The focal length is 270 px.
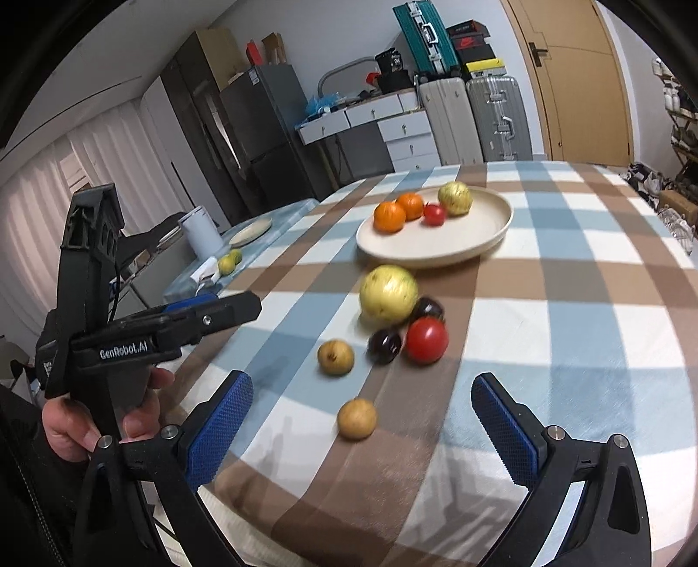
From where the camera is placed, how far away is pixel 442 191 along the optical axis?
321mm

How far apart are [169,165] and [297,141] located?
2.110 m

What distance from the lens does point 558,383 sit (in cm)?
13.4

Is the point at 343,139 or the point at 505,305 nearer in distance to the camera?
the point at 505,305

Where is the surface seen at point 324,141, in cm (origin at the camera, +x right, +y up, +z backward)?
(-32.6, 143.4, -207.9)

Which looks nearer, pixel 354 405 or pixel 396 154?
pixel 354 405

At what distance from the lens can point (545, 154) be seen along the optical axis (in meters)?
1.618

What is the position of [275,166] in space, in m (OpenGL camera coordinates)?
(-0.759, 1.205, -2.085)

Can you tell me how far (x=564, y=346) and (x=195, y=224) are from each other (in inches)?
49.58

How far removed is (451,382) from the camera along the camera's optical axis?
0.169 m

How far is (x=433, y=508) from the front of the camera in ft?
0.358

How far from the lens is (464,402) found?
154mm

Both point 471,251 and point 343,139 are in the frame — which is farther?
point 343,139

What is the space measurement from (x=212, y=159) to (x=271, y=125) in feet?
3.412

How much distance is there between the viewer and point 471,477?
116 millimetres

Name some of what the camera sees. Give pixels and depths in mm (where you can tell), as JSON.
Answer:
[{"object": "small brown fruit", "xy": [357, 417], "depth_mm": 149}, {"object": "large tomato", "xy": [428, 340], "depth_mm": 173}, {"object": "checked tablecloth", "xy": [567, 305], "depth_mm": 174}, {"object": "green guava", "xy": [388, 293], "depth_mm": 200}, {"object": "plate", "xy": [436, 248]}]

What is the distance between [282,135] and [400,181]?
1832 mm

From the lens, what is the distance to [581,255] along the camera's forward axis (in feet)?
0.673
